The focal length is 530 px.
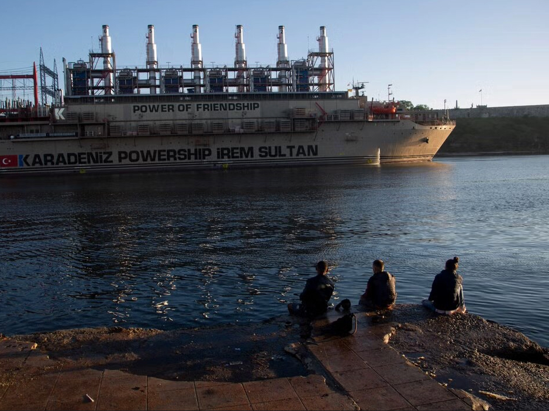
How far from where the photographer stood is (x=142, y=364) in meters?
7.18

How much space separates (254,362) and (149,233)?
13.5 m

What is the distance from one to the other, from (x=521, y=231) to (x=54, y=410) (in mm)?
17625

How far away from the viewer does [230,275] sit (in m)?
13.2

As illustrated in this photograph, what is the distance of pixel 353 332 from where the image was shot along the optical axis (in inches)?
320

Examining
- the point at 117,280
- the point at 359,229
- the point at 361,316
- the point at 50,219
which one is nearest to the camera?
the point at 361,316

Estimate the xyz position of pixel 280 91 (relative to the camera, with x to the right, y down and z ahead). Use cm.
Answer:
(70, -1414, 6655)

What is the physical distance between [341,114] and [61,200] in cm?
3967

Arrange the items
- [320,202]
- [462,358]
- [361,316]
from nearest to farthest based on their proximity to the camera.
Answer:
1. [462,358]
2. [361,316]
3. [320,202]

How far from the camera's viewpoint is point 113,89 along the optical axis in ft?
217

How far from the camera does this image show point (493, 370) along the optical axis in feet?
23.3

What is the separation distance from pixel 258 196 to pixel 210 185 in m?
9.88

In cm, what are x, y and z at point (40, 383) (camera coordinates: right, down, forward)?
(-281, 215, 625)

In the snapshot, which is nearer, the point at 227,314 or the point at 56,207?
the point at 227,314

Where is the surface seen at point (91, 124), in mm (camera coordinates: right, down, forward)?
(-21202, -9463, 60706)

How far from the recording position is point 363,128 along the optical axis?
64.4m

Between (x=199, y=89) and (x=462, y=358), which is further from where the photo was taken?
(x=199, y=89)

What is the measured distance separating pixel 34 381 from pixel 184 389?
6.17 feet

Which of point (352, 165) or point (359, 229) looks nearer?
point (359, 229)

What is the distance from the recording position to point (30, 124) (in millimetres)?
60055

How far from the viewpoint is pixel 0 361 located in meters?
6.98

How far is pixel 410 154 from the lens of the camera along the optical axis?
6838 cm

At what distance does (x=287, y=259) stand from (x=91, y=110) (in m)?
52.5
